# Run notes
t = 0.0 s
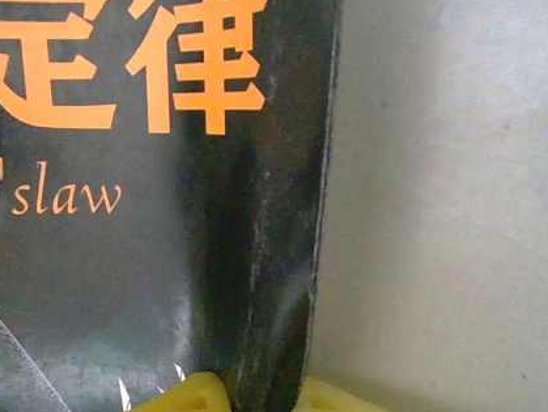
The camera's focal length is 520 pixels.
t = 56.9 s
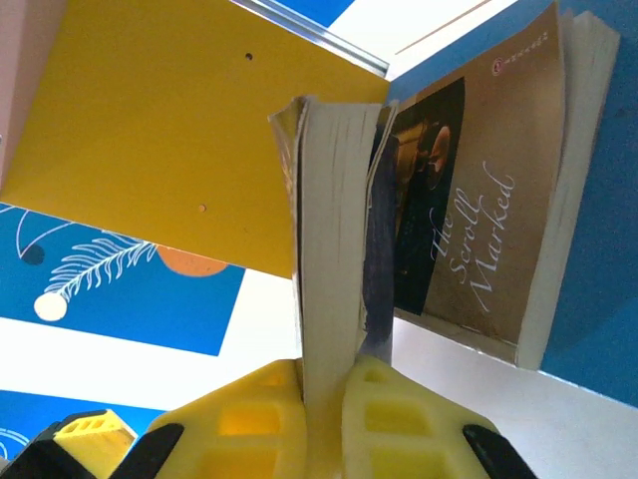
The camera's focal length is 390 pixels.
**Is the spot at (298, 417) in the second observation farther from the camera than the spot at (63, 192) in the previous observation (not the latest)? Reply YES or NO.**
NO

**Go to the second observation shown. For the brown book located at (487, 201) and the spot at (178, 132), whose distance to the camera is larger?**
the spot at (178, 132)

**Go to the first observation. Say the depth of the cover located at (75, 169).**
9.1 cm

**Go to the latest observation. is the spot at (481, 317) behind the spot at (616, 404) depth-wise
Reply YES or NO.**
NO

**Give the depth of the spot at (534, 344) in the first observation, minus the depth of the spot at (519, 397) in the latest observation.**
-23.7 cm

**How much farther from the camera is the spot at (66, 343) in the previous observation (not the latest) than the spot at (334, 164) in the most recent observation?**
2.6 cm

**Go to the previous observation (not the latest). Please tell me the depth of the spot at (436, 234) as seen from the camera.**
7.9 cm

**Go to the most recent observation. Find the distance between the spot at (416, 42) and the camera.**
65.8 cm

